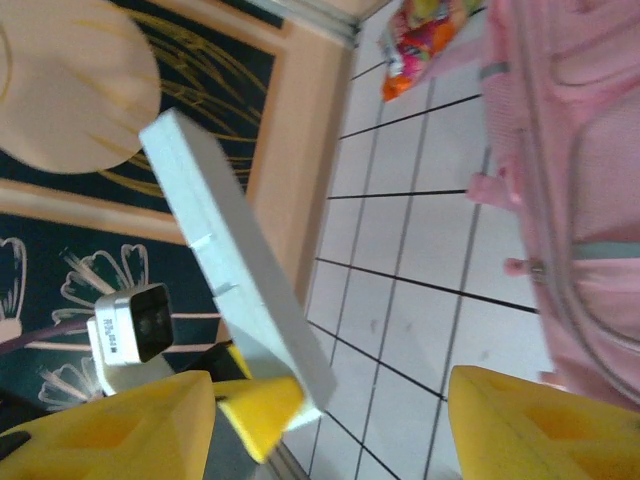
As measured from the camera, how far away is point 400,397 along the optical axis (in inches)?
16.54

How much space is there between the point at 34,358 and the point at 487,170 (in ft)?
2.065

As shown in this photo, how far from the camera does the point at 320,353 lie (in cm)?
24.1

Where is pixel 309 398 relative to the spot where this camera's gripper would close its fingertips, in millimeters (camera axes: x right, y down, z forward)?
(-7, 46, 111)

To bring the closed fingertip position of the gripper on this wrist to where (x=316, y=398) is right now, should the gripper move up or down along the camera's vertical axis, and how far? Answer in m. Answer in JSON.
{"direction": "down", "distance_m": 0.048}

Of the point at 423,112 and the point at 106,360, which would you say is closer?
the point at 106,360

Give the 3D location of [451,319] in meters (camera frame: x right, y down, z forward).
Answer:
(0.127, 0.073, 0.380)

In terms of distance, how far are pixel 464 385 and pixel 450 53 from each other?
45.5cm

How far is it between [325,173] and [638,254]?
52.8 cm

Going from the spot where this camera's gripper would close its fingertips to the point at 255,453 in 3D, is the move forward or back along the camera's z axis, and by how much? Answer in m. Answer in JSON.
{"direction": "forward", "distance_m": 0.090}

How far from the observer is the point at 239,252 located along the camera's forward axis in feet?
0.701

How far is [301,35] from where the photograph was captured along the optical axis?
0.700 m

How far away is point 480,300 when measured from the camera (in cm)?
35.6

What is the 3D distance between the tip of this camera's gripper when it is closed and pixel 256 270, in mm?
135

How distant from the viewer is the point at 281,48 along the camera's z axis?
685 millimetres

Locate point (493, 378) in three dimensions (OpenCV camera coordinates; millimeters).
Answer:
(36, 28, 81)

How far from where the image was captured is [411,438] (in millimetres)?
395

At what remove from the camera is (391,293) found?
1.525 ft

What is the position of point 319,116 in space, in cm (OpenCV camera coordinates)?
(0.0, -23.4, 72.4)

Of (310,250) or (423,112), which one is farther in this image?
(310,250)

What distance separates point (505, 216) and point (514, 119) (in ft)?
0.330

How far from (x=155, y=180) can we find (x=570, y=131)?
0.553 m

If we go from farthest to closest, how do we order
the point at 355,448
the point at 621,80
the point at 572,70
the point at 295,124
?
1. the point at 295,124
2. the point at 355,448
3. the point at 572,70
4. the point at 621,80

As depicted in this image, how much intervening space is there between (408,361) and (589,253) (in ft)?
0.811

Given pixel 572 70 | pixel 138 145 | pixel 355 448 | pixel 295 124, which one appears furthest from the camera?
pixel 295 124

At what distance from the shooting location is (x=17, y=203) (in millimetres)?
532

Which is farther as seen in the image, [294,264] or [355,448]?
[294,264]
